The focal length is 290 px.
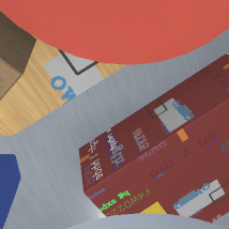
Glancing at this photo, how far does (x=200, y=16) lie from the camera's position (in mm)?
217

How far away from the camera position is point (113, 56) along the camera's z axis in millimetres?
215

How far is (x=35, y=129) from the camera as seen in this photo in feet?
0.822

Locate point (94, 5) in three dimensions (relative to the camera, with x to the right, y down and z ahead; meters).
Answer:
(-0.014, -0.077, 0.206)

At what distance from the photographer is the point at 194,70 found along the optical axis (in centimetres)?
25.1

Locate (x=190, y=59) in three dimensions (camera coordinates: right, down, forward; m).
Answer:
(0.067, -0.048, 0.247)

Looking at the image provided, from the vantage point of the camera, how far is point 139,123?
0.785 feet

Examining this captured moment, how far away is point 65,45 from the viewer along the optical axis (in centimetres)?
20.6

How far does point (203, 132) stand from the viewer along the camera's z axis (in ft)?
0.676

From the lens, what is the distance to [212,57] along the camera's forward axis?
24.9cm

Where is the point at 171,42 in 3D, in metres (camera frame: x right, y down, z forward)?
(0.044, -0.056, 0.219)

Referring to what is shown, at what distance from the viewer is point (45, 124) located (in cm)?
25.0
